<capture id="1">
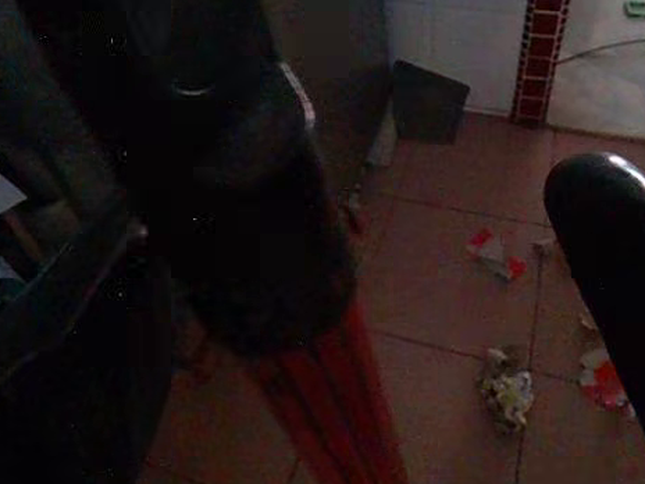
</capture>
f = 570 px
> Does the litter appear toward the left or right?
Right
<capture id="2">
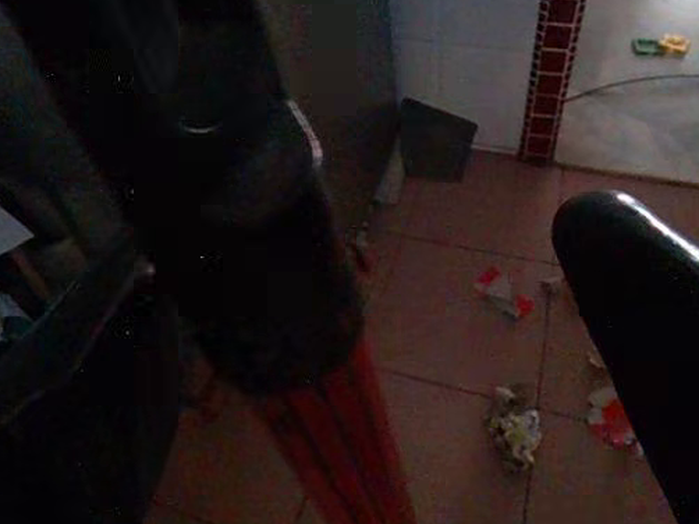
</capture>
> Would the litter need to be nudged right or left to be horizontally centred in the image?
Left
